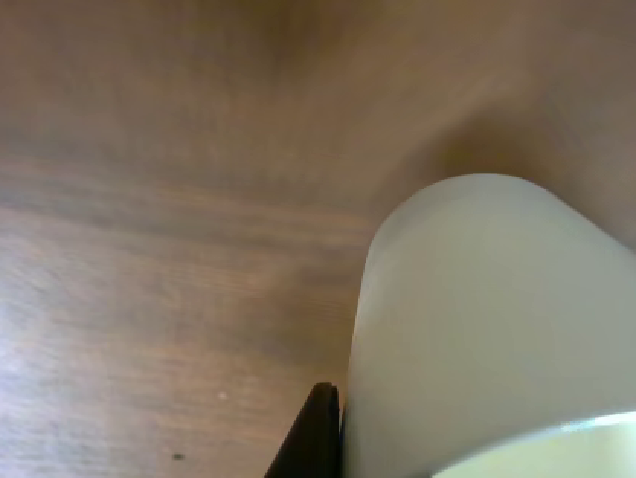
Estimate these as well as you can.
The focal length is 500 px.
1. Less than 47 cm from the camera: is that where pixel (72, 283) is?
Yes.
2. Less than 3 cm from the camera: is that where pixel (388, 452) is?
No.
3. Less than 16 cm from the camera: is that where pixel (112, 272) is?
No.
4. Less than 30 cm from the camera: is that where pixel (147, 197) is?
Yes.
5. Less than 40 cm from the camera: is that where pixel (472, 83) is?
Yes.
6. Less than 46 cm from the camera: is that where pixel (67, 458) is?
Yes.
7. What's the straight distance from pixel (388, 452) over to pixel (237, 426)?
~21.3 cm.
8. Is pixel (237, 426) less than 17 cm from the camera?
No.
